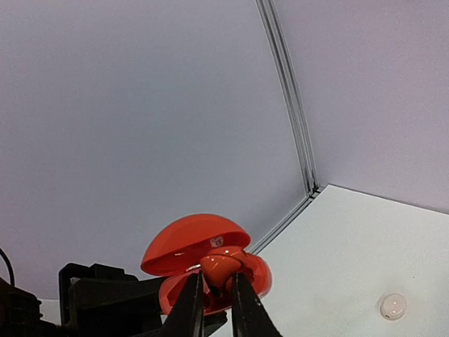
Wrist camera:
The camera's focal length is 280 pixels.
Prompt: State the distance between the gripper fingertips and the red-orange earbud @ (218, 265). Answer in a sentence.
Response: The gap from the gripper tips to the red-orange earbud @ (218, 265) is around 11 millimeters.

